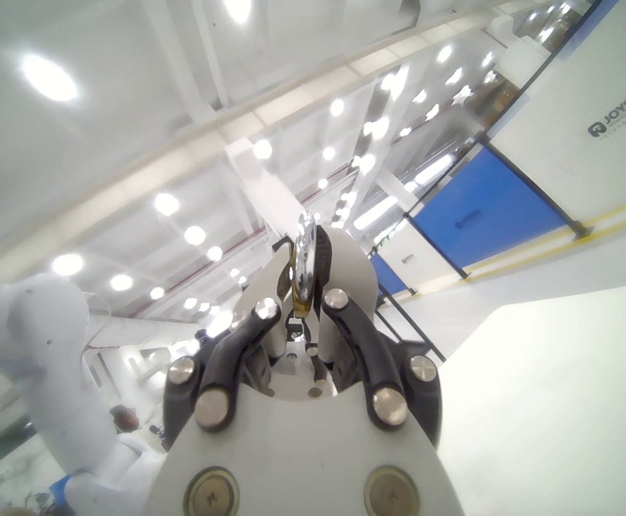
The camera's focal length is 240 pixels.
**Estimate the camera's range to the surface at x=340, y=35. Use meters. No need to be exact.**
approximately 3.93 m

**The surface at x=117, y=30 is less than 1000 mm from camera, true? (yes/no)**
no

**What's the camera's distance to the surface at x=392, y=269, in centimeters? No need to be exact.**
approximately 414 cm

